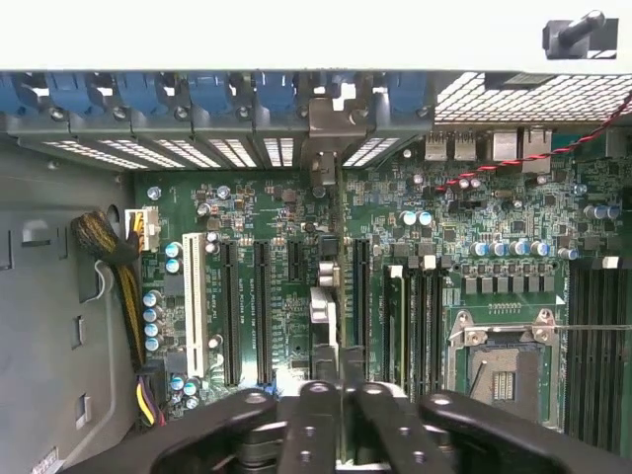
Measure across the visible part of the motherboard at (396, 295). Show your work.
Physical span ≈ 30.5 cm
Edges: (144, 295), (619, 295)
Span in pixels = 619 - 144 = 475 px
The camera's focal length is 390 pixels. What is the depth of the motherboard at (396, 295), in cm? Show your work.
Distance = focal length × physical span / span in pixels = 390 × 30.5 / 475 = 25.0 cm
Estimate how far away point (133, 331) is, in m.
0.232
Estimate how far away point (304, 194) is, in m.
0.241
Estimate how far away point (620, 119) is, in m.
0.209
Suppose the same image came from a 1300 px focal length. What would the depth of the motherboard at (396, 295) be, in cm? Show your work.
Distance = focal length × physical span / span in pixels = 1300 × 30.5 / 475 = 83.5 cm
